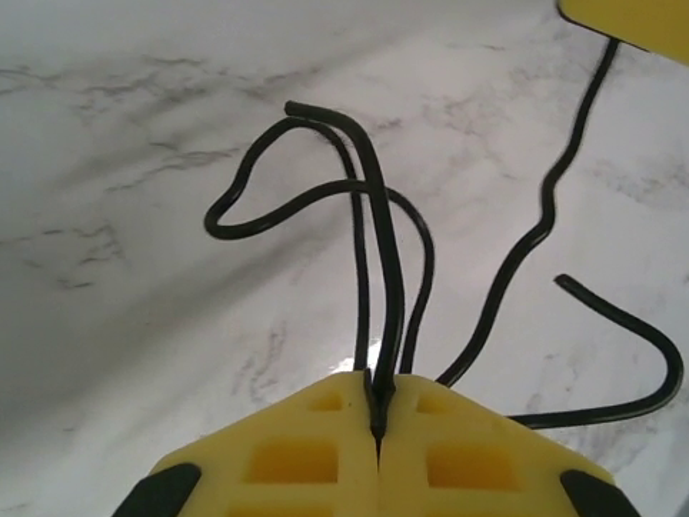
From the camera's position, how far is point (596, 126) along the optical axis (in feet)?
0.703

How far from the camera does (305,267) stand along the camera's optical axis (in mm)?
156

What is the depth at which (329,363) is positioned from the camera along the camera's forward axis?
0.160 meters

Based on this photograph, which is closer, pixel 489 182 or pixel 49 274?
pixel 49 274

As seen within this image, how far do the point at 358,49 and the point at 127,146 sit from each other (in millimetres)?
72

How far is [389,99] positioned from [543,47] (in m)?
0.074

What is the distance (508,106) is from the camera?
7.56 inches

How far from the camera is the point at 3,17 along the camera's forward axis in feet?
0.401

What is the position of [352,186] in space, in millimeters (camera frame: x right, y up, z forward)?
(2, 21, 162)

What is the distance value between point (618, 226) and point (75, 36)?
200 millimetres

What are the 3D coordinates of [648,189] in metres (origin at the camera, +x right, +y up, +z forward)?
(0.131, 0.030, 0.231)

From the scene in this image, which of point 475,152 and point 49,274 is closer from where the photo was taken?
point 49,274

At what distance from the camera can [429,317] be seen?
17.6 cm

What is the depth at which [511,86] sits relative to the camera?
192mm

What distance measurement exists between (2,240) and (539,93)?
17.4cm

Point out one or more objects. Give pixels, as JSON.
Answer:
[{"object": "thin black cable", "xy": [360, 234]}]

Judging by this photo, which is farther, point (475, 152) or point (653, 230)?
point (653, 230)

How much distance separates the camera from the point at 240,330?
14.8cm
